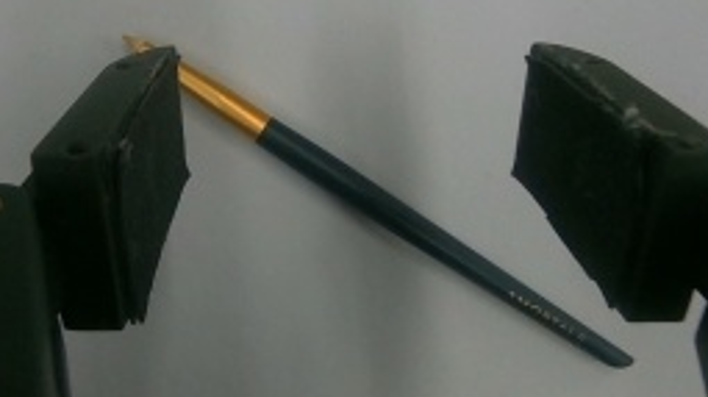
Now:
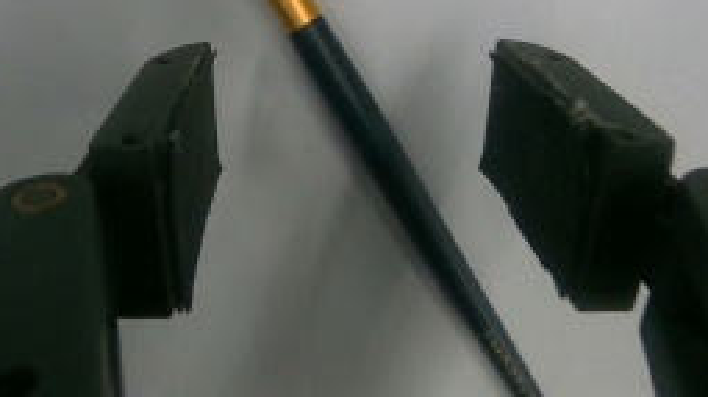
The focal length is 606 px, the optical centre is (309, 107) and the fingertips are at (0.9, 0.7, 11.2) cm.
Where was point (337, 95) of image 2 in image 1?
[308, 167]
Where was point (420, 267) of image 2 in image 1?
[431, 265]
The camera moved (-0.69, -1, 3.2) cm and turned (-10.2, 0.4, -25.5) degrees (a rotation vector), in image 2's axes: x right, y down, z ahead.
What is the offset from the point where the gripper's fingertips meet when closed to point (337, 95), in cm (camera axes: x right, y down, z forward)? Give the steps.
Match in image 1: (308, 167)
Lens distortion: small
Corrected for the turn = (308, 167) rotated by (10.2, -0.4, 25.5) degrees = (302, 55)
Shift in y = 55 - 95 = -40 px
Pixels from centre = 55 - 107 = -52 px
Depth = (focal length * move down - pixels from centre * move ahead) / shift = (606 * (-1) - (-52) * 3.2) / (-40) = (-606 - (-166.4)) / (-40) = -439.6 / (-40) = 11.0 cm
Right of the camera = (x - centre x) * depth / focal length = (337 - 309) * 11.0 / 606 = 0.5 cm
Down from the camera = (y - centre y) * depth / focal length = (95 - 107) * 11.0 / 606 = -0.2 cm
Offset = (right, down, depth) - fingertips = (0.5, -0.2, 11.0) - (0.9, 0.7, 11.2) = (-0.4, -0.9, -0.2) cm
Between the fingers? yes
